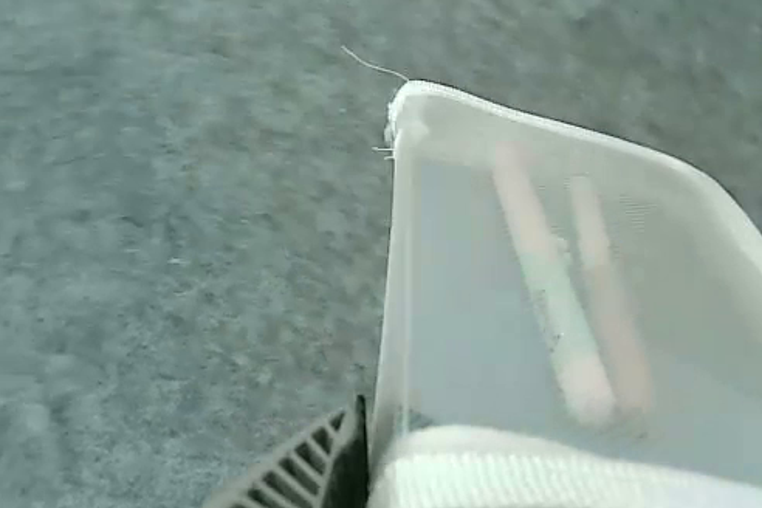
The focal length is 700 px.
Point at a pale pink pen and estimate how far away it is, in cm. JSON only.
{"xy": [519, 203], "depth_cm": 26.3}
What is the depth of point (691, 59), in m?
0.275
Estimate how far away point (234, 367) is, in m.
0.251
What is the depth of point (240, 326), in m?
0.251
